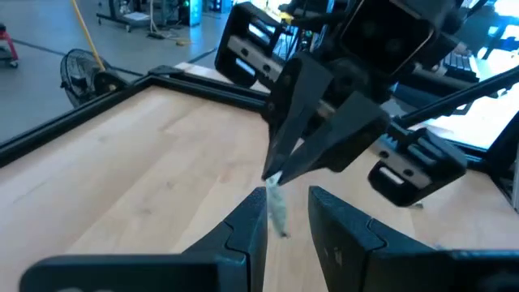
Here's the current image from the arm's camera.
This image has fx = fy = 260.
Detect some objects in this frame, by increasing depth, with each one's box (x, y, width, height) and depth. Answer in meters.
- black keyboard: [442, 53, 37, 30]; 0.767 m
- black fan: [61, 49, 66, 58]; 1.399 m

